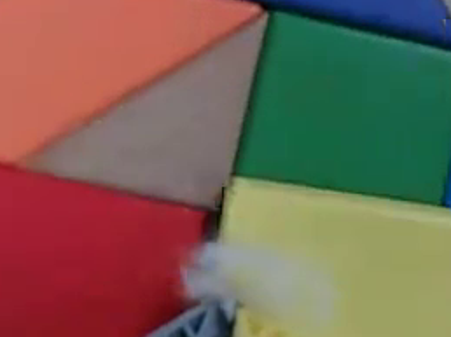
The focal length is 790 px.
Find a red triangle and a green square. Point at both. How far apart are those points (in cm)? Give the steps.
Red triangle: at (18, 275), depth ≈ 13.0 cm
Green square: at (357, 109), depth ≈ 13.0 cm
Offset across the image ≈ 6.2 cm
Depth offset = 13.0 - 13.0 = 0.0 cm
Straight-line distance = √(offset across the image² + depth offset²) = √(6.2² + 0.0²) = 6.2 cm
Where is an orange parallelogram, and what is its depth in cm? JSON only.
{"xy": [18, 56], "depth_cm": 12.7}
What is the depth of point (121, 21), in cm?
12.7
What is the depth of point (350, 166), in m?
0.13
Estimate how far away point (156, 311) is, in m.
0.13
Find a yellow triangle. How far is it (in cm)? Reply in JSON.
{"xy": [418, 275], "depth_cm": 13.2}
